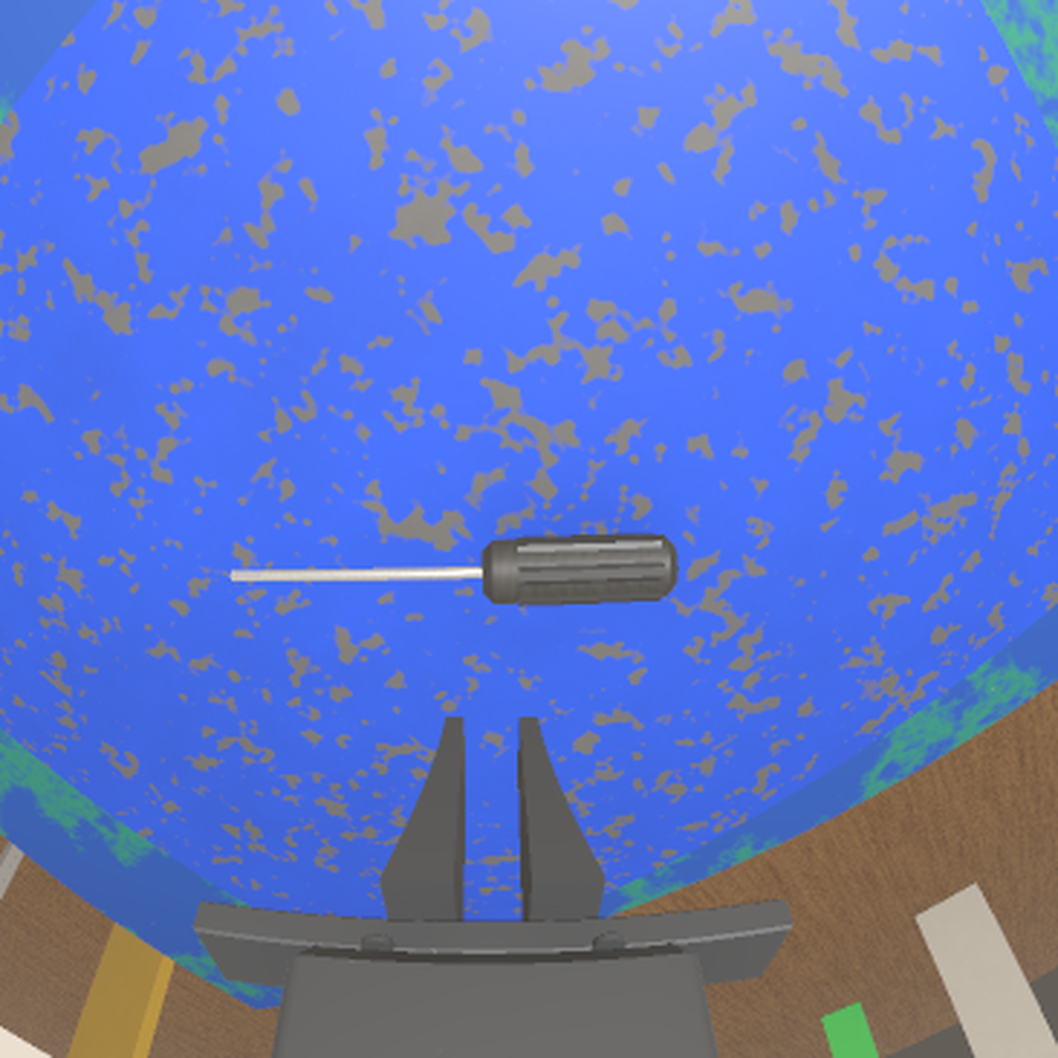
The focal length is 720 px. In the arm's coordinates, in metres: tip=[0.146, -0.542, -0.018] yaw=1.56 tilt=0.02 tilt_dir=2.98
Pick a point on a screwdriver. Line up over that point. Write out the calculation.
Screwdriver: pixel (539, 570)
Going straight down, the gripper lands at: (490, 585)
Error right in the image ~ 0.013 m
Error up in the image ~ 0.005 m
Image right, in the arm's axes = (cos(yaw), sin(yaw)) = (cos(1.56), sin(1.56)) = (0.011, 1.000)
Image up, in the arm's axes = (-sin(yaw), cos(yaw)) = (-1.000, 0.011)
Move = error right * image right + error up * image up = 0.013 * (0.011, 1.000) + 0.005 * (-1.000, 0.011) = (-0.005, 0.013) m
New position = tip + move = (0.146, -0.542) + (-0.005, 0.013) = (0.141, -0.529) m
Distance to move = sqrt((-0.005)**2 + 0.013**2) = 0.014 m
Lined up before moving (within 0.02 m)? 0.014 < 0.02, so yes
